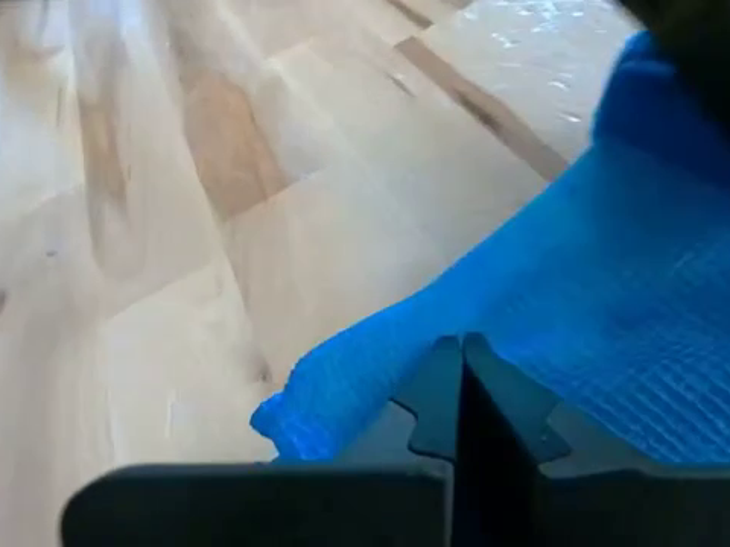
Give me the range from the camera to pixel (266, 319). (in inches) Pixel (266, 319) sits about 5.2 in away.
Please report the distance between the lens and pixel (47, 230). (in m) Roughly 0.191 m.
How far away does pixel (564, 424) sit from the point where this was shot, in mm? 65 mm, roughly.
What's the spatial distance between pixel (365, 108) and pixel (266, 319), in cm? Just about 8.3 cm.
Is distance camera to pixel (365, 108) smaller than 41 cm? Yes
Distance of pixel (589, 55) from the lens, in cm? Estimated at 15.0 cm.
